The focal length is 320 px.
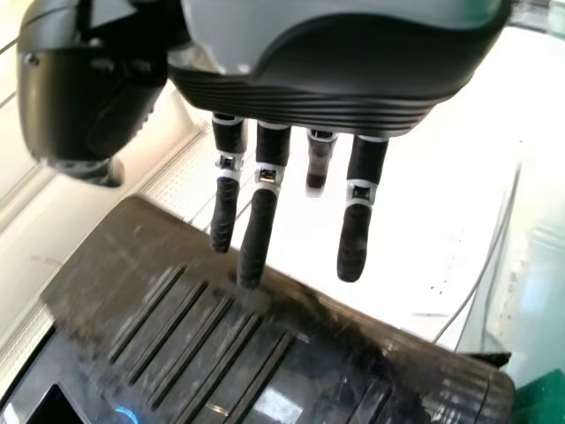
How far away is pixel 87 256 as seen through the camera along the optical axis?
0.753ft

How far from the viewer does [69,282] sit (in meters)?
0.215

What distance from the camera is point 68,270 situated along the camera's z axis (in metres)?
0.223

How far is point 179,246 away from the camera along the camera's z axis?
0.755 feet

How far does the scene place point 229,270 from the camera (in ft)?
0.704
